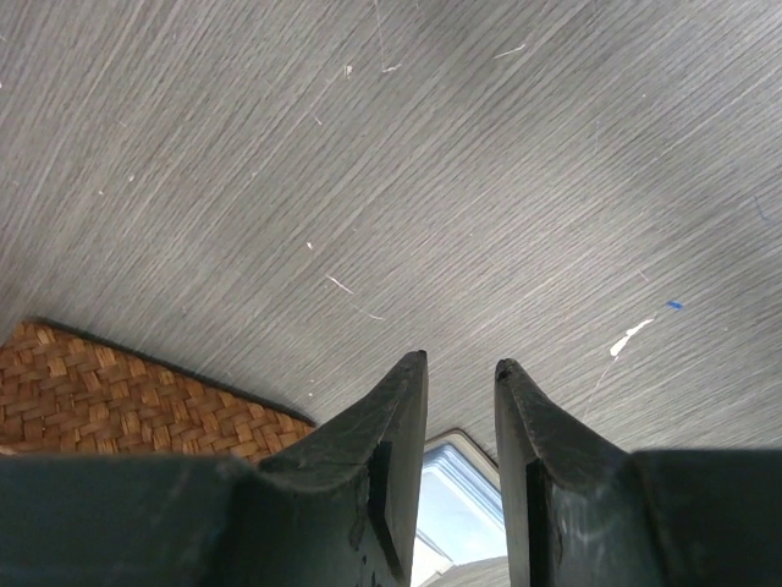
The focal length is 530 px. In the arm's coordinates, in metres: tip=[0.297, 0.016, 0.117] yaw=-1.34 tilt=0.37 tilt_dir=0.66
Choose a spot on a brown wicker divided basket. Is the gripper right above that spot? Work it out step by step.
Brown wicker divided basket: pixel (59, 394)
Spot straight below the gripper: (499, 217)
Error right in the image ~ -0.230 m
Error up in the image ~ -0.096 m
Image right, in the arm's axes = (cos(yaw), sin(yaw)) = (cos(-1.34), sin(-1.34)) = (0.229, -0.973)
Image up, in the arm's axes = (-sin(yaw), cos(yaw)) = (0.973, 0.229)
Move = error right * image right + error up * image up = -0.230 * (0.229, -0.973) + (-0.096) * (0.973, 0.229) = (-0.146, 0.202) m
Goal = tip + move = (0.297, 0.016) + (-0.146, 0.202) = (0.151, 0.218) m
Length of the move = sqrt((-0.146)**2 + 0.202**2) = 0.249 m
Lined up (within 0.02 m)? 0.249 >= 0.02, so no
